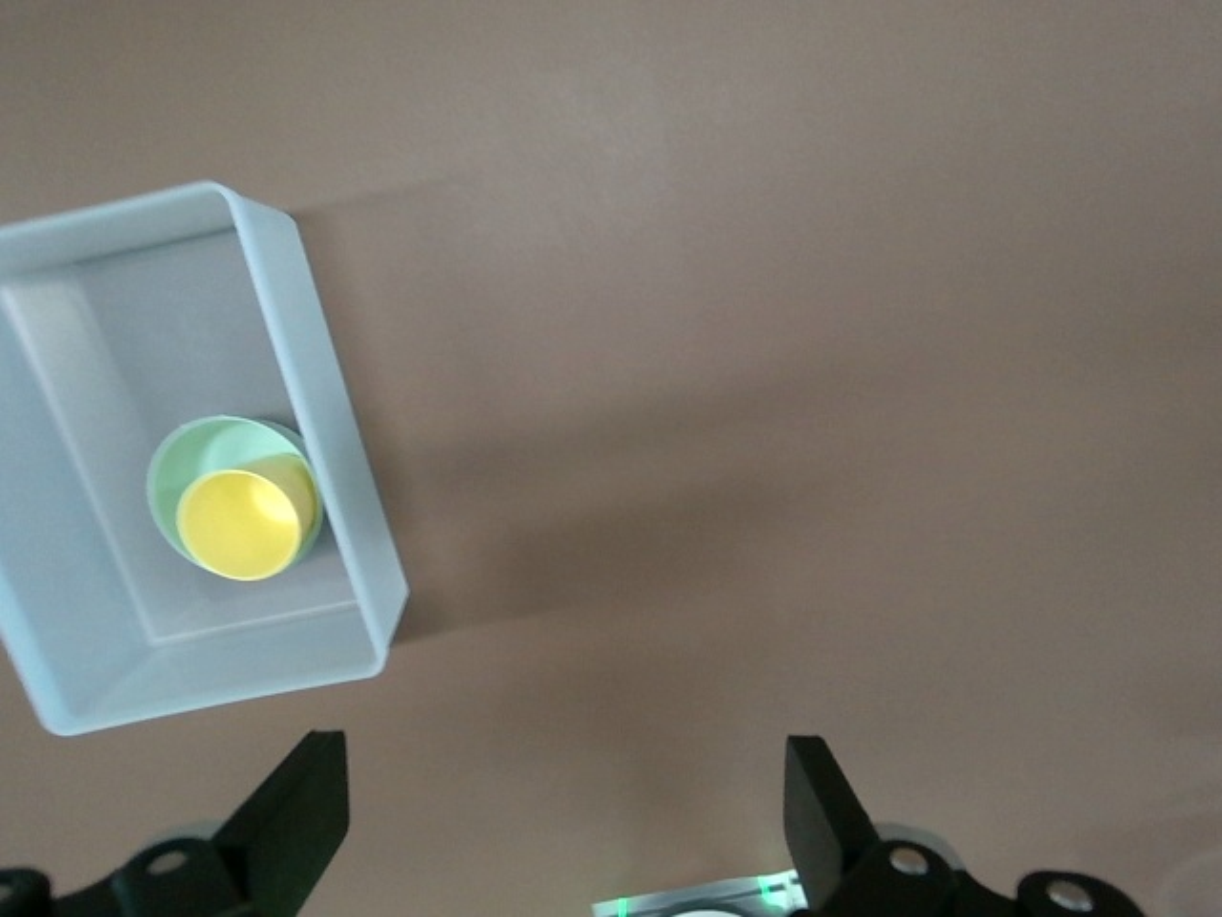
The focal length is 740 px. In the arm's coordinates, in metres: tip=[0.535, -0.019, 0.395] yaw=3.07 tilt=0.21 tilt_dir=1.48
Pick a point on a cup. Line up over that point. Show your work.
Cup: at (245, 522)
Going straight down, the gripper lands at: (603, 390)
Gap right in the image ≈ -0.244 m
Gap up in the image ≈ -0.070 m
Image right, in the arm's axes = (cos(yaw), sin(yaw)) = (cos(3.07), sin(3.07)) = (-0.997, 0.072)
Image up, in the arm's axes = (-sin(yaw), cos(yaw)) = (-0.072, -0.997)
Move = gap right × image right + gap up × image up = -0.244 × (-0.997, 0.072) + (-0.070) × (-0.072, -0.997) = (0.248, 0.052) m
New position = tip + move = (0.535, -0.019) + (0.248, 0.052) = (0.783, 0.033) m
Distance to move = √(0.248² + 0.052²) = 0.253 m
Lined up before the move (within 0.02 m)? 0.253 ≥ 0.02, so no
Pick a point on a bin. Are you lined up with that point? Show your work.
Bin: at (314, 363)
Going straight down, the gripper lands at: (603, 390)
Gap right in the image ≈ -0.191 m
Gap up in the image ≈ 0.033 m
Image right, in the arm's axes = (cos(yaw), sin(yaw)) = (cos(3.07), sin(3.07)) = (-0.997, 0.072)
Image up, in the arm's axes = (-sin(yaw), cos(yaw)) = (-0.072, -0.997)
Move = gap right × image right + gap up × image up = -0.191 × (-0.997, 0.072) + 0.033 × (-0.072, -0.997) = (0.188, -0.047) m
New position = tip + move = (0.535, -0.019) + (0.188, -0.047) = (0.723, -0.066) m
Distance to move = √(0.188² + (-0.047)²) = 0.194 m
Lined up (within 0.02 m)? 0.194 ≥ 0.02, so no
